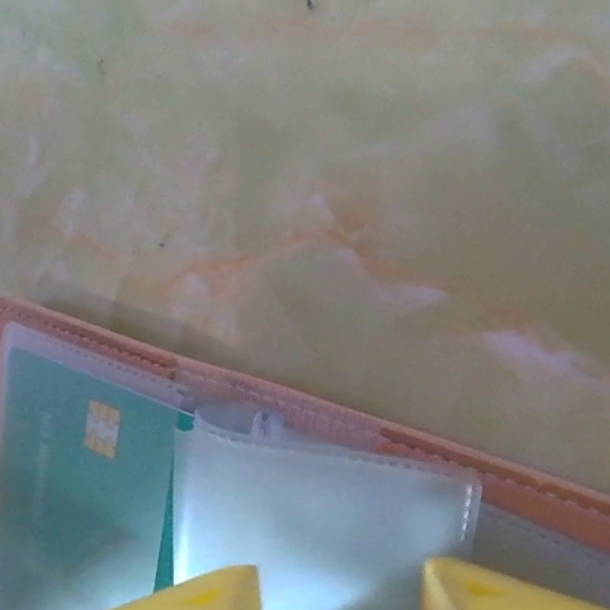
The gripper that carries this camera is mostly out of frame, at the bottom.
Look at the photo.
From the hand's current position, the holder seen at (567, 517) is to the right.
The photo places the holder seen at (567, 517) at a depth of 0.09 m.
